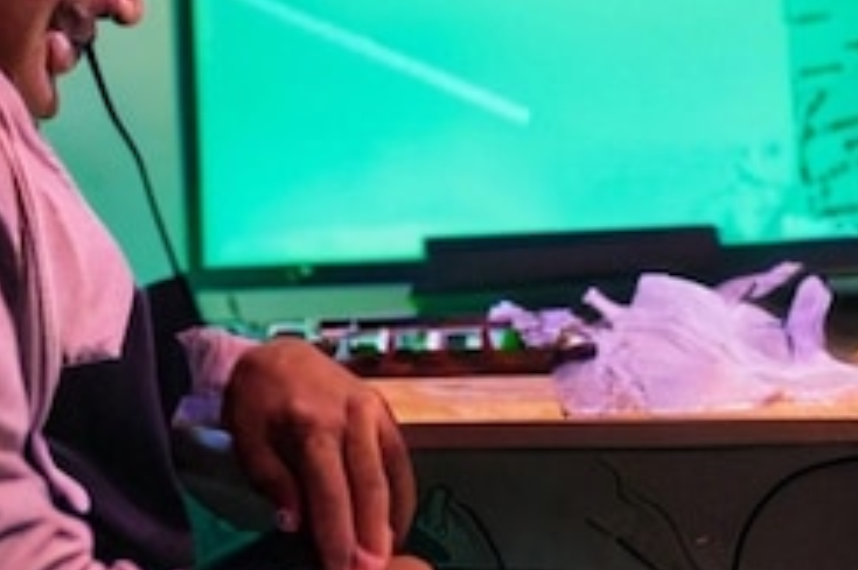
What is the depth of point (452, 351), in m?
1.502
